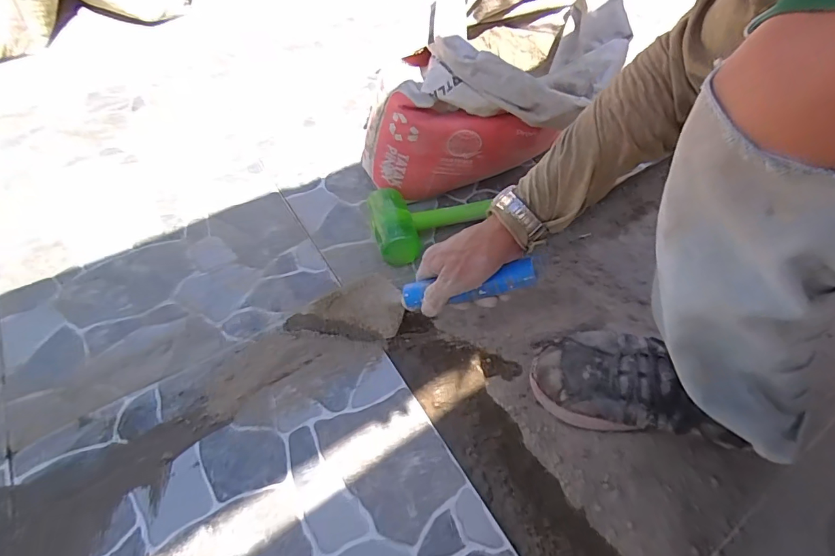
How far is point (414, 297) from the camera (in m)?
0.512
